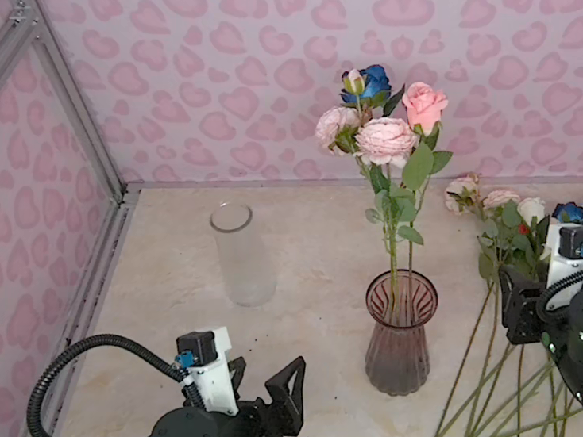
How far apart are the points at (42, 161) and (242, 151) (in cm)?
35.9
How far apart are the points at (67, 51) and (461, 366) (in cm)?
85.9
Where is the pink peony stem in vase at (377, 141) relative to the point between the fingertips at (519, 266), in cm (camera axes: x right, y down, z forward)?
-17.6, -15.2, -1.8
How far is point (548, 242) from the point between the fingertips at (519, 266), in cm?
10.1
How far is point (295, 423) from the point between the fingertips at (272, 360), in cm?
10.2
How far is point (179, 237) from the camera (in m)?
1.167
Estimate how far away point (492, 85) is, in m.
1.100
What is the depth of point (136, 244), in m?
1.150
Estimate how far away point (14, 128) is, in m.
0.947
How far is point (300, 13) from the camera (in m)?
0.991
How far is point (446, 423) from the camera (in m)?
0.905
